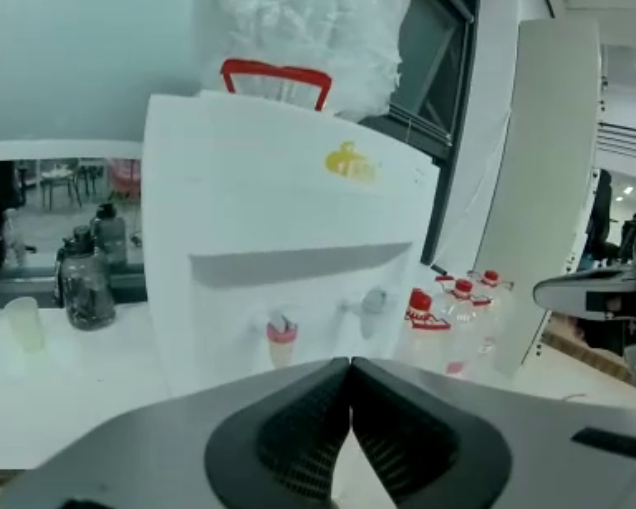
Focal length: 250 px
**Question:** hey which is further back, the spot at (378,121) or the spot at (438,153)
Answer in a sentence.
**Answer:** The spot at (438,153) is further away.

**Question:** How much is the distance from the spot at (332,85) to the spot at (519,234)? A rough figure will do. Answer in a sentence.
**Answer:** They're about 48 inches apart.

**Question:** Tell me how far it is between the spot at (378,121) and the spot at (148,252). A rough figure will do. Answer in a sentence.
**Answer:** I'd say 39 inches.

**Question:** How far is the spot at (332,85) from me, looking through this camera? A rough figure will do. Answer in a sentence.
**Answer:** It's 8 inches away.

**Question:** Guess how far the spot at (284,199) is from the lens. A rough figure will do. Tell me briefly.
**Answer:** Approximately 7 inches.

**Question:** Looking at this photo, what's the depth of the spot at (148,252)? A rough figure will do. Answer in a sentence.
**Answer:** It's roughly 5 inches from the lens.

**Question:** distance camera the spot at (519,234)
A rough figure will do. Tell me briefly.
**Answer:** Looks like 38 inches.

